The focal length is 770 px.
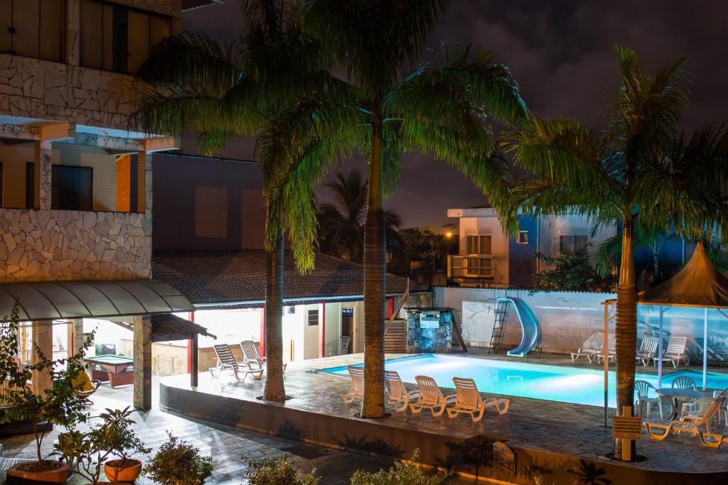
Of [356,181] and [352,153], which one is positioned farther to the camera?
[356,181]

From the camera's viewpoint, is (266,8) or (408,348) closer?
(266,8)

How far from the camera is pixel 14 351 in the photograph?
11.0 m

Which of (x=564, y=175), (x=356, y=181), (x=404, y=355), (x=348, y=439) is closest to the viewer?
(x=564, y=175)

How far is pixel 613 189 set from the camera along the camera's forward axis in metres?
12.2

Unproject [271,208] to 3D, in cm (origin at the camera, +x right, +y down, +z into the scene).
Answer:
(-192, -71, 1596)

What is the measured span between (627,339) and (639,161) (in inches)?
112

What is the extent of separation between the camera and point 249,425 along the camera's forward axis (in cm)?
1639

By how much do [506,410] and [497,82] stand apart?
676 cm

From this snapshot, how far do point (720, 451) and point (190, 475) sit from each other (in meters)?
8.54

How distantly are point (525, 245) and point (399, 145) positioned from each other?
21.3m

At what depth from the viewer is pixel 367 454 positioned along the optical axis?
565 inches

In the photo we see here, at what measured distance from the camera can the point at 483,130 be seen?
544 inches

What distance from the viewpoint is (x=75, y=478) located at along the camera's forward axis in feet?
41.8

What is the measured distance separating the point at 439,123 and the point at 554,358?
13.7m

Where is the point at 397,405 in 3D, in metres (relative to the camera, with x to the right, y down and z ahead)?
(0.69, 3.42, 16.03)

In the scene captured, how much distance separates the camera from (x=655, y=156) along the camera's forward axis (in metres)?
12.0

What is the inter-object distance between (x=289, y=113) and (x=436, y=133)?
2913 mm

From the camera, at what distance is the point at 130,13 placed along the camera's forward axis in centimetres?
1767

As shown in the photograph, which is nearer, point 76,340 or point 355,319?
point 76,340

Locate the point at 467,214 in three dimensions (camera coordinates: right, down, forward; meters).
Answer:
(5.18, -1.39, 38.41)

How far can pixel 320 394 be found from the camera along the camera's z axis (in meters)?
17.9

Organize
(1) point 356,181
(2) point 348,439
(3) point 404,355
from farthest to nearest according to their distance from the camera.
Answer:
1. (1) point 356,181
2. (3) point 404,355
3. (2) point 348,439
